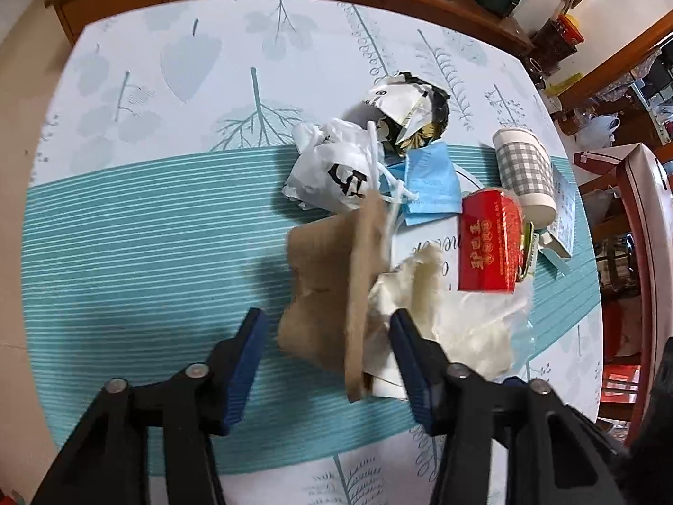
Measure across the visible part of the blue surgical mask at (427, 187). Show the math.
Real size: about 4.9 cm
Endpoints: (420, 148), (434, 220)
Apparent size = sqrt((434 - 420)^2 + (220 - 148)^2) = 73 px
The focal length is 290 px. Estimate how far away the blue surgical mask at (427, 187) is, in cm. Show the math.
Depth = focal length * real size / apparent size = 290 * 4.9 / 73 = 19.5 cm
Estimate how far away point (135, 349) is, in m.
0.146
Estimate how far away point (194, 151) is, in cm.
18.4
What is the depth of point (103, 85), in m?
0.172
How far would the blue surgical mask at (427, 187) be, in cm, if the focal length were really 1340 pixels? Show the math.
Depth = focal length * real size / apparent size = 1340 * 4.9 / 73 = 89.9 cm
